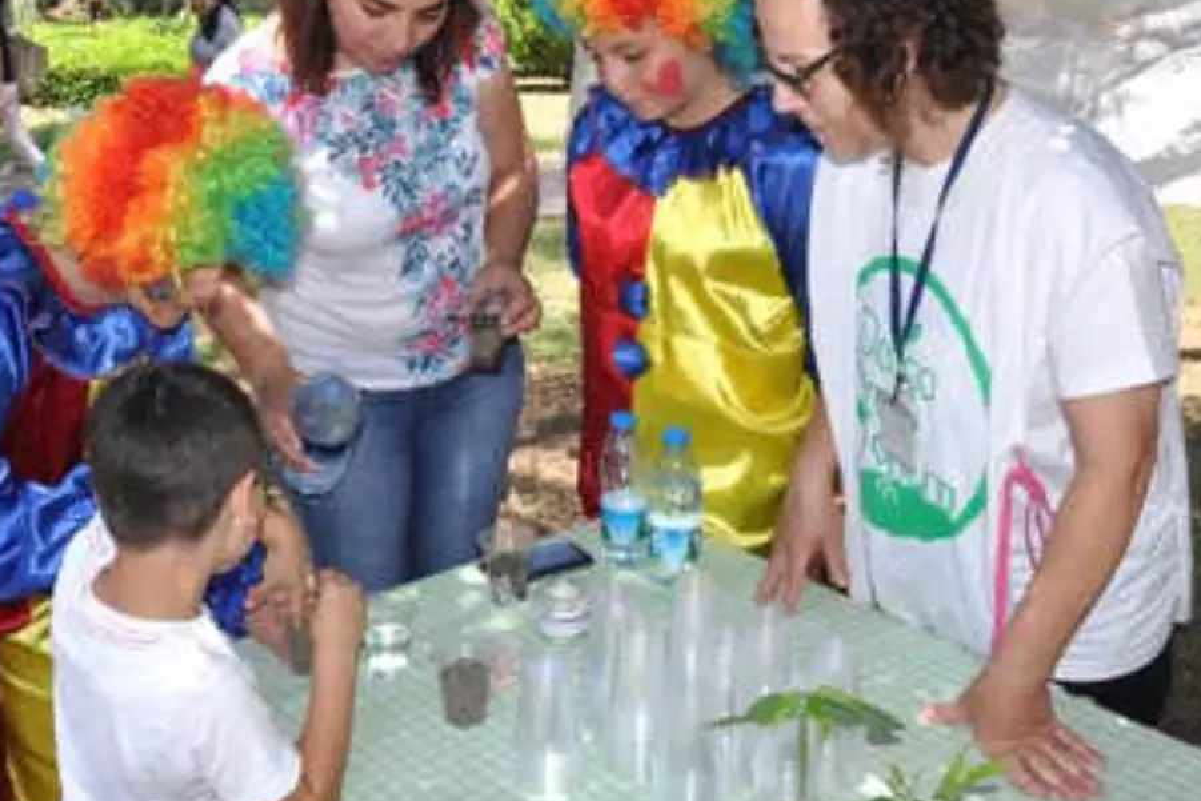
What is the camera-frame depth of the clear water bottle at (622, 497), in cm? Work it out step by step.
Opposite edges: (622, 411), (622, 565)
Actual size across the view ~ 27.2 cm
Size in pixels = 565 - 411 = 154 px
Focal length ~ 1600 px
Distance from the camera = focal length * actual size / size in pixels = 1600 * 27.2 / 154 = 282.6 cm
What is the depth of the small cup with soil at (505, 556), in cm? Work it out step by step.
Opposite edges: (496, 520), (522, 601)
Actual size across the view ~ 14.4 cm
Size in pixels = sqrt((522 - 496)**2 + (601 - 520)**2) = 85 px
Distance from the camera = focal length * actual size / size in pixels = 1600 * 14.4 / 85 = 271.1 cm
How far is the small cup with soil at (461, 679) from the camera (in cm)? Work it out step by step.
Opposite edges: (464, 641), (464, 729)
Actual size across the view ~ 12.6 cm
Size in pixels = 729 - 641 = 88 px
Distance from the camera = focal length * actual size / size in pixels = 1600 * 12.6 / 88 = 229.1 cm
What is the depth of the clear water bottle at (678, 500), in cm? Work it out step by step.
Opposite edges: (675, 426), (675, 574)
Actual size across the view ~ 26.3 cm
Size in pixels = 574 - 426 = 148 px
Distance from the camera = focal length * actual size / size in pixels = 1600 * 26.3 / 148 = 284.3 cm
